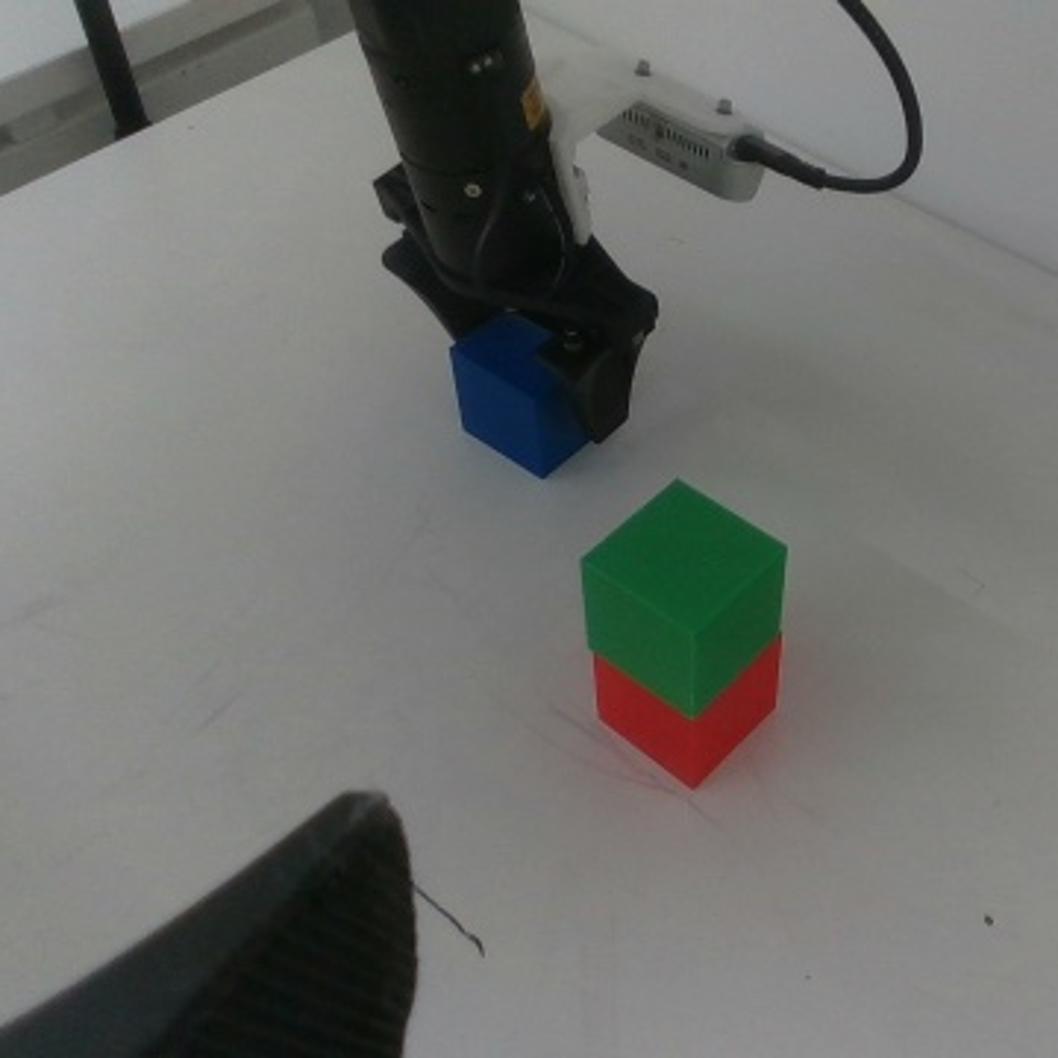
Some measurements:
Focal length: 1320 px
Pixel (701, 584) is 4 in above the work surface.
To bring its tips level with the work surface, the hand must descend 13 in.
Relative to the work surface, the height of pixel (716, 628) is 4 in.
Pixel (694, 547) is 4 in above the work surface.
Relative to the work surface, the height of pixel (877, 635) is 0 in.
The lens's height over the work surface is 17 in.
